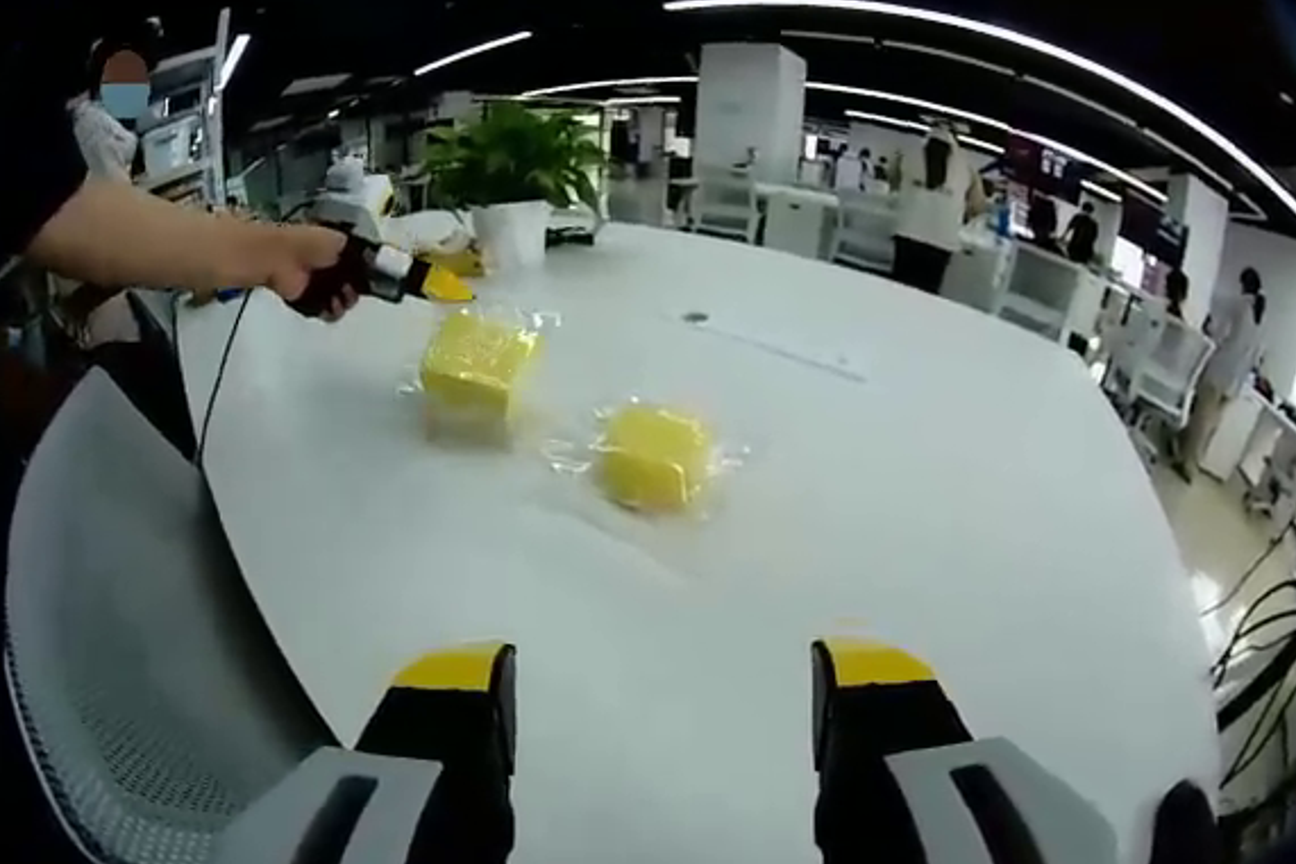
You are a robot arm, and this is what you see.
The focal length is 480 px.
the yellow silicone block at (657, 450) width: 0.076 meters
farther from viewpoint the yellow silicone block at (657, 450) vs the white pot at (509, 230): the white pot
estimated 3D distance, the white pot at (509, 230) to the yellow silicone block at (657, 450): 0.675 meters
